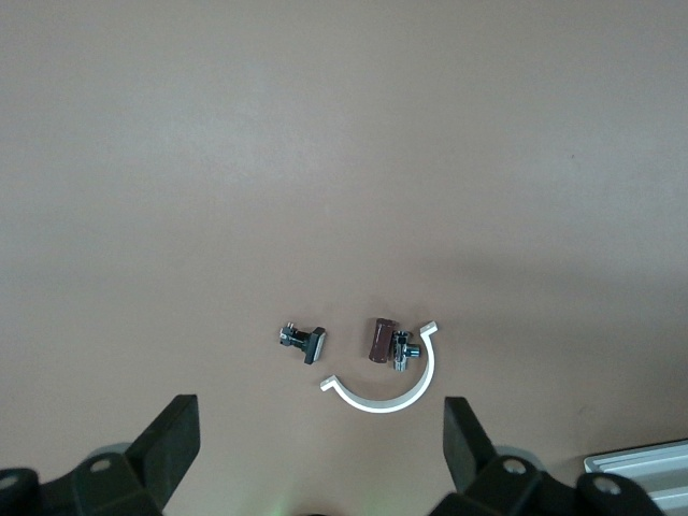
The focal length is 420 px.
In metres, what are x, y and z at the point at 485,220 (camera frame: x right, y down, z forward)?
(0.199, -0.060, 0.600)

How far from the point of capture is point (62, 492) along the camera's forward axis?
101 millimetres

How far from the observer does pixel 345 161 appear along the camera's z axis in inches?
23.50

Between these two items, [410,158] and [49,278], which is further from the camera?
[49,278]

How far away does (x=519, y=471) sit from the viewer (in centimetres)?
10.3

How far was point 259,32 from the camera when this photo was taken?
57.4 centimetres

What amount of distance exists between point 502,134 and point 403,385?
15.63 inches

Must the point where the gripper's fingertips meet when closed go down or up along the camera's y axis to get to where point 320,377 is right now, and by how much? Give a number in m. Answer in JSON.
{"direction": "down", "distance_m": 0.118}

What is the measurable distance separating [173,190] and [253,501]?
1.721 feet

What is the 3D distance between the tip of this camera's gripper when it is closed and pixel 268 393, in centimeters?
53.2

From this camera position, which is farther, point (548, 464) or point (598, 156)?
point (548, 464)

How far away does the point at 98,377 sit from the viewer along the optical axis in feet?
2.211

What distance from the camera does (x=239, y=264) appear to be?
0.630 metres

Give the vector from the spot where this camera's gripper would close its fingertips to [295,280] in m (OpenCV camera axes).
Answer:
(-0.068, -0.036, 0.465)

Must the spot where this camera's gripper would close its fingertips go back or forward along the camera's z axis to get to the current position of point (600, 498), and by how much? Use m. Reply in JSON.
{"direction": "back", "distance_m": 0.072}

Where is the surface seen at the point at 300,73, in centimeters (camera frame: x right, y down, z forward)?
(-6.6, -26.4, 58.0)

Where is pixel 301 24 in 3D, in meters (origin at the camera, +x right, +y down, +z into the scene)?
(-0.063, -0.328, 0.569)

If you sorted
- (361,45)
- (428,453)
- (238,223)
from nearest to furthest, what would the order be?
(361,45) < (238,223) < (428,453)

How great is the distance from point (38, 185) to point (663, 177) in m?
0.913

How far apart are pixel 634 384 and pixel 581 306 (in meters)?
0.151

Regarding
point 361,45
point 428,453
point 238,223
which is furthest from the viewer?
point 428,453

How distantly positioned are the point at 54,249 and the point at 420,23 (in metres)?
0.638

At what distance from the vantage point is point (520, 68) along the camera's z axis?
0.563 metres

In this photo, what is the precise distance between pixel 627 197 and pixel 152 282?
711 millimetres

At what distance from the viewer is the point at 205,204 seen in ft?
2.028

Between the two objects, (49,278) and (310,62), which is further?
(49,278)

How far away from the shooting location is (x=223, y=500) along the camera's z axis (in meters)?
0.699
